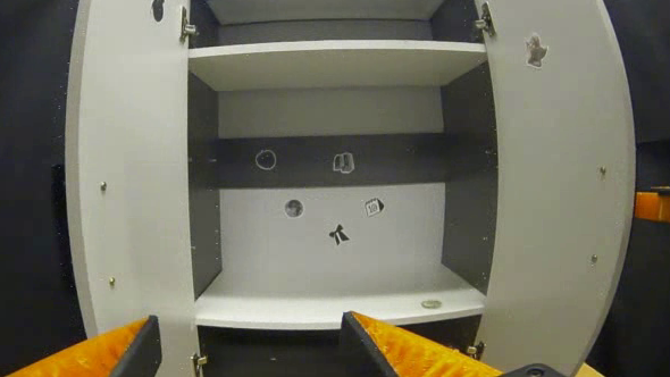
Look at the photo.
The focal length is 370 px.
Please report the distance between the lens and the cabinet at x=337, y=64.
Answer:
Approx. 21.7 inches
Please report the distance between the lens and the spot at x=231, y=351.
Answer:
Approx. 27.1 inches
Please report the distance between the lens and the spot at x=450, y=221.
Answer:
Approx. 29.1 inches
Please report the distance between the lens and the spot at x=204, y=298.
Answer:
Approx. 22.3 inches
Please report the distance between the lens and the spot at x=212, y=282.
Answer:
Approx. 25.8 inches
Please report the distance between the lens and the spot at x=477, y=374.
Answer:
Approx. 3.9 inches
